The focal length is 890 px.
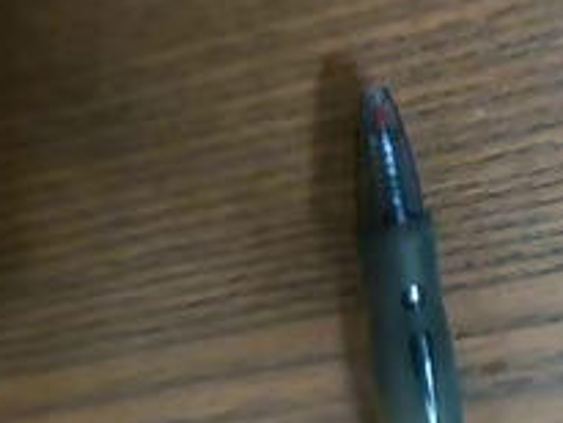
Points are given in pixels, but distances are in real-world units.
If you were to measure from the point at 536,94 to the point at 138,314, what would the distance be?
6.6 centimetres

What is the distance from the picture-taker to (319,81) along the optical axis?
0.123 meters

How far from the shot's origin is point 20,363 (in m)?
0.139

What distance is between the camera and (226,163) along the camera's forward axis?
12.7 centimetres

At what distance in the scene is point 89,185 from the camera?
5.15 inches

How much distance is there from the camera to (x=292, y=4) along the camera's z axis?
0.397 ft

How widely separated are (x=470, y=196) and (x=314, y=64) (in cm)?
2.8

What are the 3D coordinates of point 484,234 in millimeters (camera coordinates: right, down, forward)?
(29, 3, 125)

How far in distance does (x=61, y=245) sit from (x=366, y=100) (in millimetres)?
49

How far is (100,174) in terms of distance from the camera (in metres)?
0.130

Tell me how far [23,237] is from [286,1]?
5.1 cm

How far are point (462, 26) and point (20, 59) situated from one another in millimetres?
60

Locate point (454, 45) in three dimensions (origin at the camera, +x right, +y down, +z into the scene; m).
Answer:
(0.024, -0.022, 0.119)

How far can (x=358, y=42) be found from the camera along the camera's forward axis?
0.397 ft

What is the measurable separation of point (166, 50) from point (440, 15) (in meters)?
0.037

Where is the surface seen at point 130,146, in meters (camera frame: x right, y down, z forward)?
(-0.020, -0.009, 0.129)

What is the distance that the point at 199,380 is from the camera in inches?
5.36

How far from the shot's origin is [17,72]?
5.05 inches
